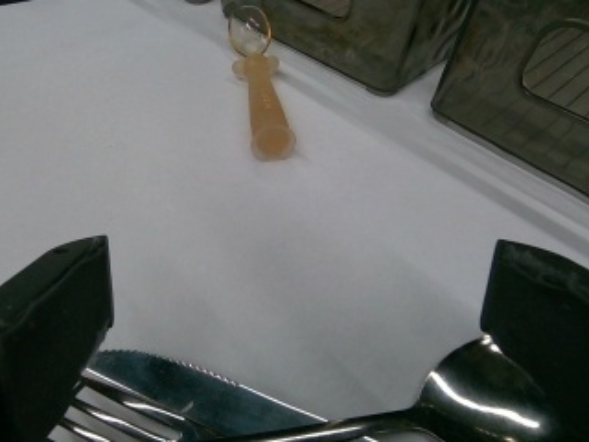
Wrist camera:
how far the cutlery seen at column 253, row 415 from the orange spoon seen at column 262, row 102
14.3 centimeters

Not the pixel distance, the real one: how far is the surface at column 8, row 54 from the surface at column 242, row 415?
27.2 centimeters

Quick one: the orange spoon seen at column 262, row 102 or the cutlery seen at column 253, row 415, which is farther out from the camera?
The orange spoon

